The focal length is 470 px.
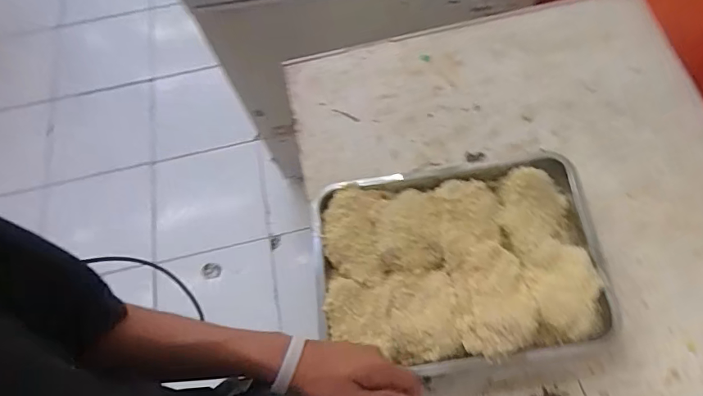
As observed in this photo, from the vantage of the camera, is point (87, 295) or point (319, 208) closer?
point (87, 295)

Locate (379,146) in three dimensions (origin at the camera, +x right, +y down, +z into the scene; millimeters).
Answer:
(48, -84, 767)

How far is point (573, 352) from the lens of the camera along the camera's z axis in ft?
1.808

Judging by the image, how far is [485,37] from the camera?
846 mm

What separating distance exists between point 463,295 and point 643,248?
273 mm

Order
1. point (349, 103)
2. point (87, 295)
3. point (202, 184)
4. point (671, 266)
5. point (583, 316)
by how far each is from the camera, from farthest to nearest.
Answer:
1. point (202, 184)
2. point (349, 103)
3. point (671, 266)
4. point (583, 316)
5. point (87, 295)

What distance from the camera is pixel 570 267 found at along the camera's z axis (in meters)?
0.558

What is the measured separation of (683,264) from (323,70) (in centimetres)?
66.4

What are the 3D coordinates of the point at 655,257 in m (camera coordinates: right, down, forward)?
(0.427, 0.084, 0.608)

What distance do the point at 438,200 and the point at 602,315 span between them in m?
0.264

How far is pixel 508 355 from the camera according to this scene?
55.6 cm

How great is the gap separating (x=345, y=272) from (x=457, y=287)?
0.156 metres

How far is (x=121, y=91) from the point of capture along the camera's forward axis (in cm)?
226.1

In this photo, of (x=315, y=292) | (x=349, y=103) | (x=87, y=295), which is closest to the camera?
(x=87, y=295)

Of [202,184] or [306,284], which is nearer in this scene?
[306,284]

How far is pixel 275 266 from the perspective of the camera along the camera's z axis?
1.656 m

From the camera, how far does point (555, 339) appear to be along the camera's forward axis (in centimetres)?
55.6

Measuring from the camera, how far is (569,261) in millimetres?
565

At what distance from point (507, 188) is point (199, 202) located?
1.440 meters

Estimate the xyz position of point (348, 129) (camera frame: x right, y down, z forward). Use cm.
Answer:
(-0.3, -11.6, 79.9)

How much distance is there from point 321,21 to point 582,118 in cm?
67.4

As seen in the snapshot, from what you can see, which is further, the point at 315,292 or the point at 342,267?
the point at 315,292

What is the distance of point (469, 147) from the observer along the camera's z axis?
73.5 cm
